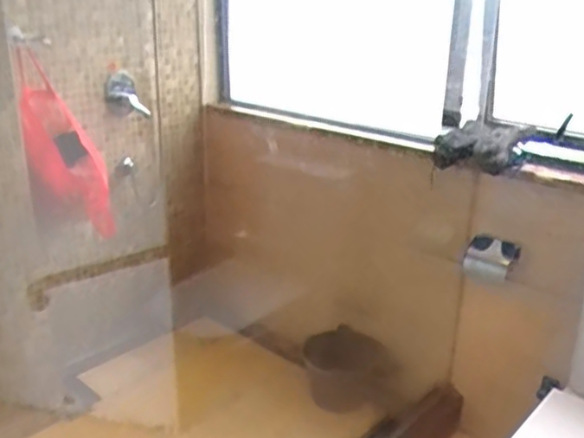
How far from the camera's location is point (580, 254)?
1280mm

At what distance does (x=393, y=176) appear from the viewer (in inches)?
68.20

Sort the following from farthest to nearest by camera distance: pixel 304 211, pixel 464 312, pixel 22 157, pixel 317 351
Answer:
pixel 304 211 > pixel 317 351 > pixel 464 312 > pixel 22 157

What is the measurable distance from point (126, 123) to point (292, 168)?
1.496 ft

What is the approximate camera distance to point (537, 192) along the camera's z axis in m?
1.309

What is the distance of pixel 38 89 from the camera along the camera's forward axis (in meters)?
1.388

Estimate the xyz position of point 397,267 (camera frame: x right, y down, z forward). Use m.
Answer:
(0.306, 0.142, 1.820)

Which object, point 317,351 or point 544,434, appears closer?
point 544,434

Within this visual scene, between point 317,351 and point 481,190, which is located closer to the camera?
point 481,190

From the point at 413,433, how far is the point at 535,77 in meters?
0.852

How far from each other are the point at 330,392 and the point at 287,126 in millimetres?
692

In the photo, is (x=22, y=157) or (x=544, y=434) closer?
(x=544, y=434)

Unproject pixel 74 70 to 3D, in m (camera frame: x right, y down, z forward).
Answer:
(-0.493, -0.337, 1.420)

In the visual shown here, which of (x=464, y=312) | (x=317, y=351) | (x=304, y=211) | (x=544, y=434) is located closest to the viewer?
(x=544, y=434)

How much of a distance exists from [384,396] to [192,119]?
0.888 m

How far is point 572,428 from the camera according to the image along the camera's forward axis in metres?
1.152

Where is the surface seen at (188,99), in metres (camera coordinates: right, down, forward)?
(-0.276, -0.319, 1.666)

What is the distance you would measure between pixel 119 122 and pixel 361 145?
0.628 meters

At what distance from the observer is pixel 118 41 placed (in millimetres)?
1485

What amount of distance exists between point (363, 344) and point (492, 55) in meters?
0.771

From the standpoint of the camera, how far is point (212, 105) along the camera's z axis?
5.554 feet

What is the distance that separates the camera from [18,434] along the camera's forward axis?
5.025 feet

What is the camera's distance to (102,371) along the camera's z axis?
1.775 m
